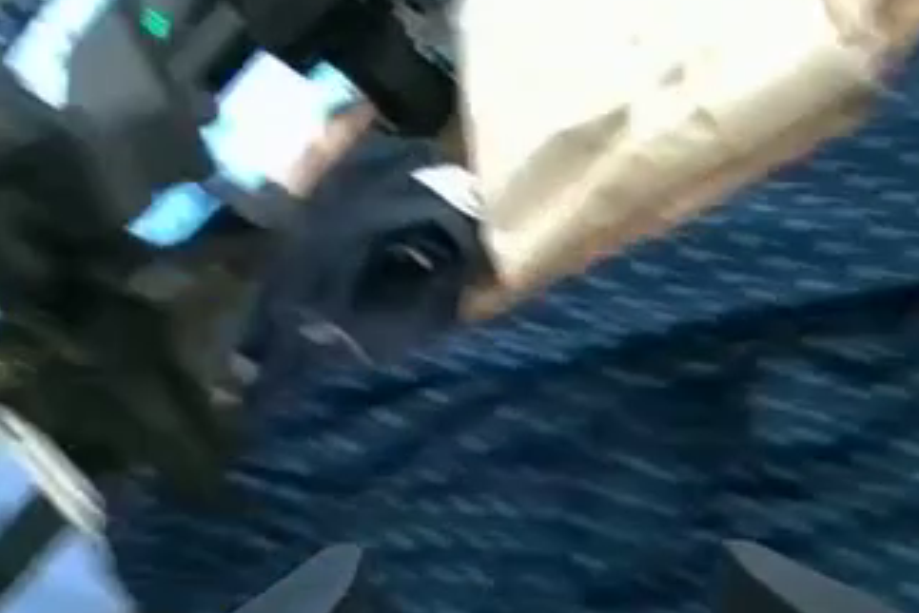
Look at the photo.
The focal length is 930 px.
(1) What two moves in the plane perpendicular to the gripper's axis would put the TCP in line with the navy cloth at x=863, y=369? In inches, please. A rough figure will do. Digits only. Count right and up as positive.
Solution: [+6, -2]
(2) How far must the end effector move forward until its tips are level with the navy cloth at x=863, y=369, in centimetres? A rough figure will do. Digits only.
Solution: 24
